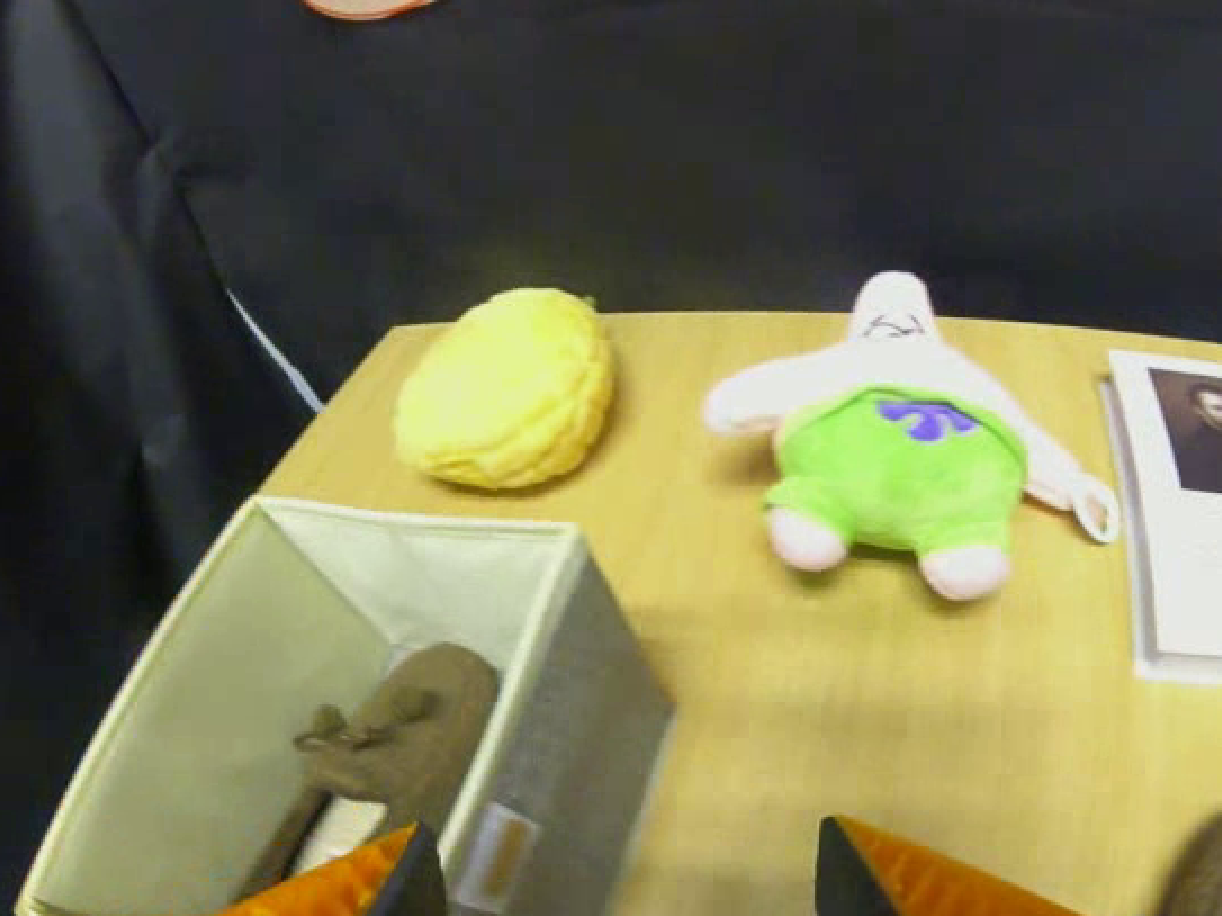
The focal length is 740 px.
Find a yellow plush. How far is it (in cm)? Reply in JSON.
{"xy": [507, 388], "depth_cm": 45.6}
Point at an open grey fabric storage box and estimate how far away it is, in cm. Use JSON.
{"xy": [572, 750], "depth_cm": 26.3}
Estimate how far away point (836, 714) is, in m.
0.36
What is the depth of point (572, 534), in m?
0.26
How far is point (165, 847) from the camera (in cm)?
26.8
